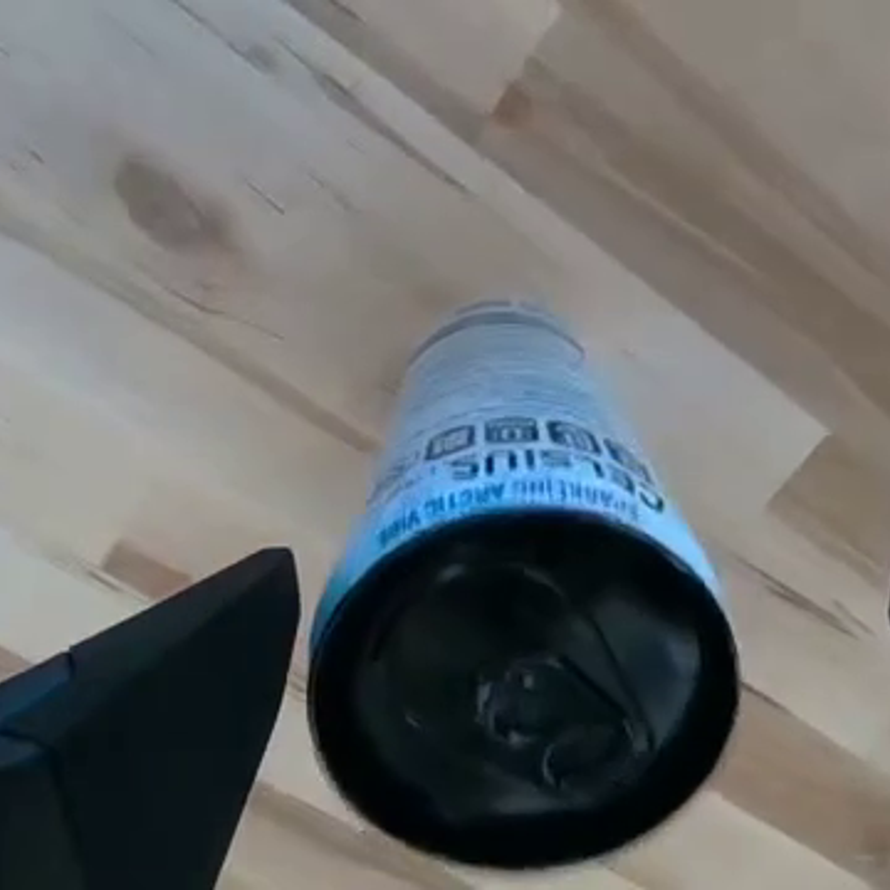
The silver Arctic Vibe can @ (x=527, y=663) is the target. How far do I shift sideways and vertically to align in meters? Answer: 0.012 metres to the left; 0.005 metres down
